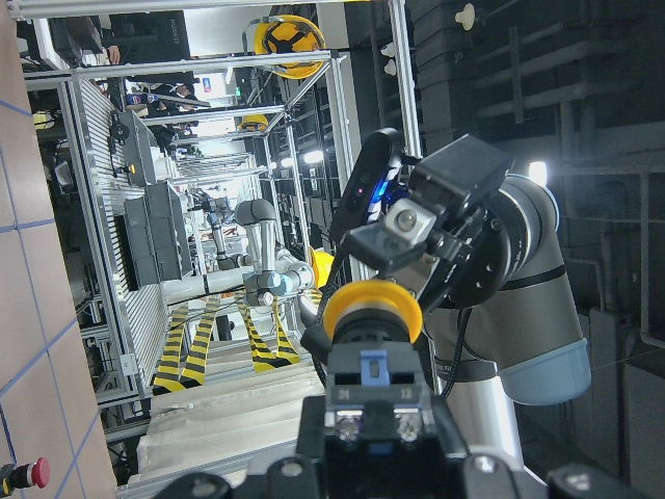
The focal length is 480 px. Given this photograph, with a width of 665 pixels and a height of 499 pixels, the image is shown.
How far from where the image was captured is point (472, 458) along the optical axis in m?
0.109

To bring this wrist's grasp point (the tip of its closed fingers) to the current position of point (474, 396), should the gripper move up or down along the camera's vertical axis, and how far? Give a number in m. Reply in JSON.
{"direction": "down", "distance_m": 0.087}

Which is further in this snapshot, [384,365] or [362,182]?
[362,182]

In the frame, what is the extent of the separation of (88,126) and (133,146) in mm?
558

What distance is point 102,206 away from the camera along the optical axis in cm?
173.7

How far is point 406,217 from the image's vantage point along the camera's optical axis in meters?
0.208

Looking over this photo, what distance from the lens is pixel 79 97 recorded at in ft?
5.522

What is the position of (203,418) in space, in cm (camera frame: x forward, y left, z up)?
(283.3, 77.7, -98.2)

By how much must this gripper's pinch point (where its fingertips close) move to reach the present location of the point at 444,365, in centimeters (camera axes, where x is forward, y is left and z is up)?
(33.1, -9.9, -5.9)

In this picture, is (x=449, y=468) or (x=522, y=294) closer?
(x=449, y=468)

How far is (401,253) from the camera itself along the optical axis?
19.7cm

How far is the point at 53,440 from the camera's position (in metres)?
0.898

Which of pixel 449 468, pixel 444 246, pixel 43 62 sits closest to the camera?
pixel 449 468

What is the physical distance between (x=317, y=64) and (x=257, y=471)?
6.921ft

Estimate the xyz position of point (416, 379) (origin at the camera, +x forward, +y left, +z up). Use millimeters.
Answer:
(129, -22, -34)

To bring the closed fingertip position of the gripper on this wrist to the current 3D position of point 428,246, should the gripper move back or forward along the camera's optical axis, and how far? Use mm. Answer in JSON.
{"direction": "forward", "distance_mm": 53}

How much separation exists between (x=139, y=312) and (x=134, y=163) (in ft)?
2.311

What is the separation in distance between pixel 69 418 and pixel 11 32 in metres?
0.842

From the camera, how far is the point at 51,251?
3.532ft

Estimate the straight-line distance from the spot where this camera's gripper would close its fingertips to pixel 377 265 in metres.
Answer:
0.061

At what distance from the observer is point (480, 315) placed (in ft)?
1.360

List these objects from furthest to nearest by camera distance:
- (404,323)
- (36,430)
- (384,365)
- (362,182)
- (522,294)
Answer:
(36,430), (522,294), (362,182), (404,323), (384,365)

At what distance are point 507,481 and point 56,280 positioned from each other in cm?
117.6

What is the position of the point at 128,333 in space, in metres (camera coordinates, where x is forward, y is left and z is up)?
(1.789, 0.768, -0.304)

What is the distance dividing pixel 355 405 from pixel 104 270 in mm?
1804

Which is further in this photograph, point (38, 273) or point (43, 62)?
point (43, 62)

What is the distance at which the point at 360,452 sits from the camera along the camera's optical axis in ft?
0.358
